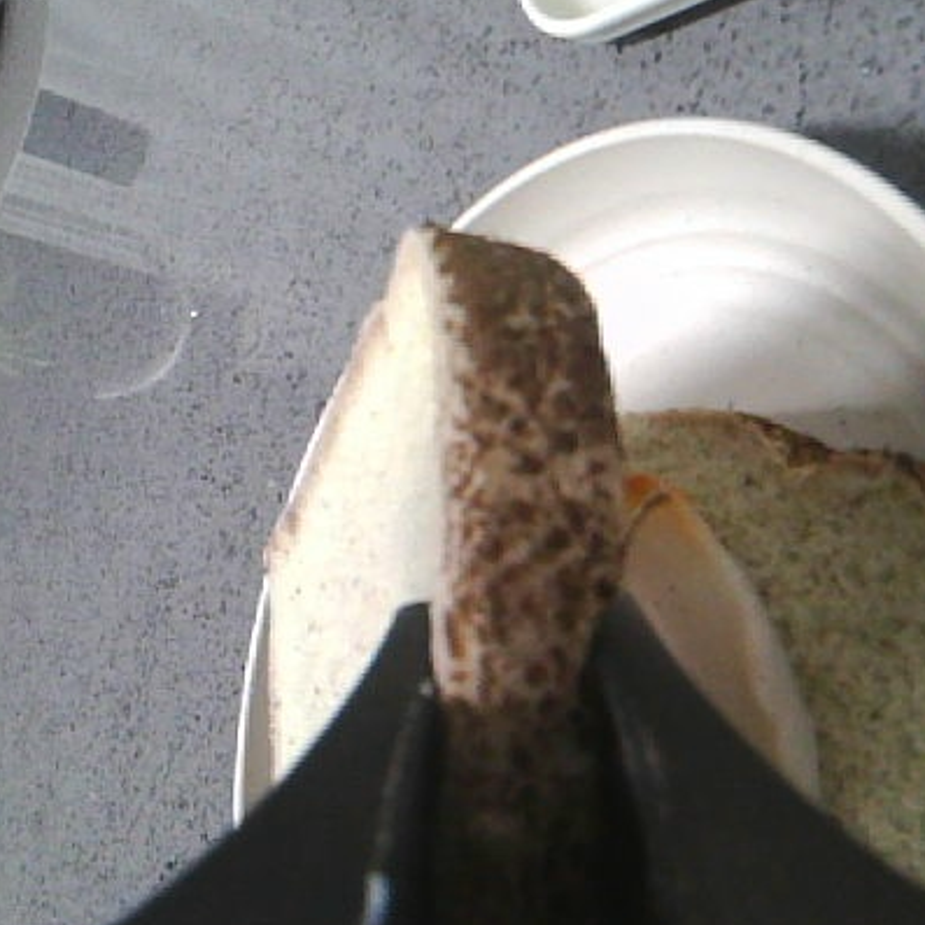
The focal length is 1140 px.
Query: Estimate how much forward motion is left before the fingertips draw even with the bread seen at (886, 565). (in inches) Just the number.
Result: 1.0
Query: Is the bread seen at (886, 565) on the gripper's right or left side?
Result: right
